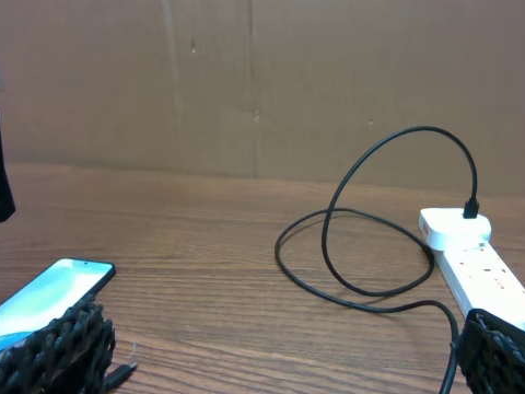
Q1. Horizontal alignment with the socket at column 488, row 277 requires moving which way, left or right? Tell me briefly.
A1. Easy: right.

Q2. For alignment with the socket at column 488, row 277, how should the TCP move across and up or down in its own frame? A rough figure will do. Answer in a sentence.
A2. Move 195 mm right and 149 mm down.

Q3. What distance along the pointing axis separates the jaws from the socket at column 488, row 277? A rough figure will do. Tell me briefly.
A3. The socket at column 488, row 277: 215 mm.

